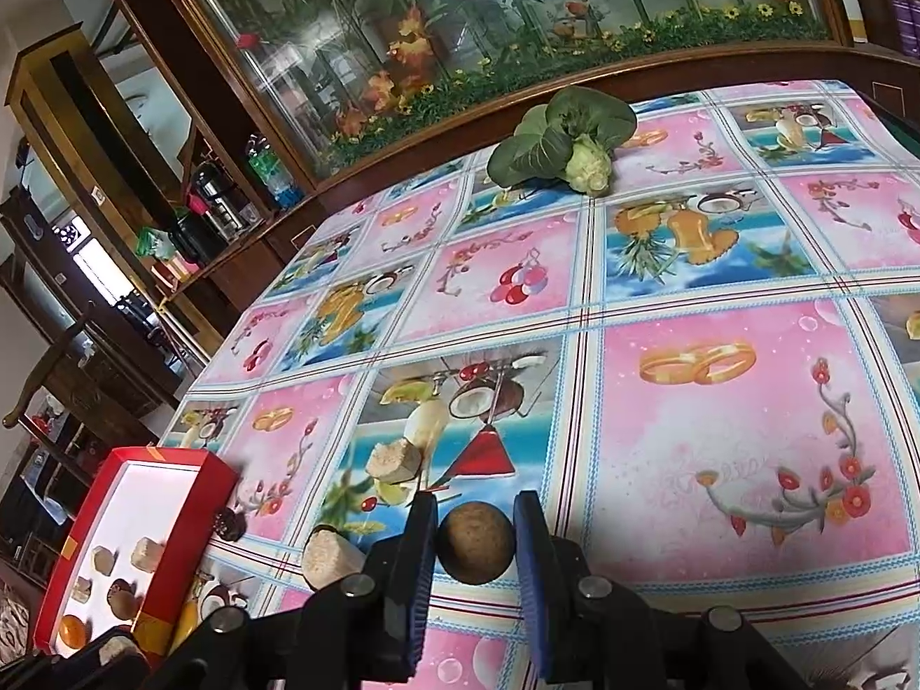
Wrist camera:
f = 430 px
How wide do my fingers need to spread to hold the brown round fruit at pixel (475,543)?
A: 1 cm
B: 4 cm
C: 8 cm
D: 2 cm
D
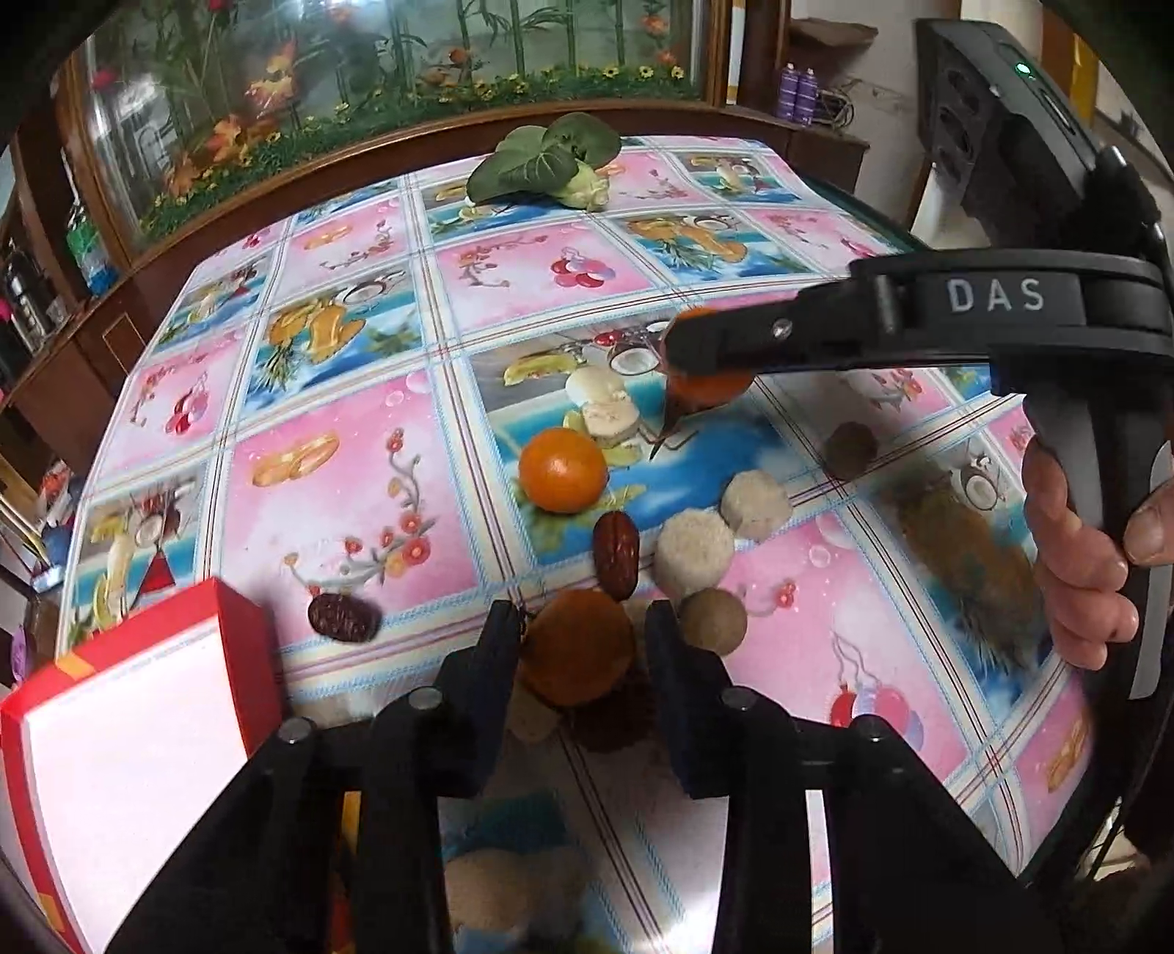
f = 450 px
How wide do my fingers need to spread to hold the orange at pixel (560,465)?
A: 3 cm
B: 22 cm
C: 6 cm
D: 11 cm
A
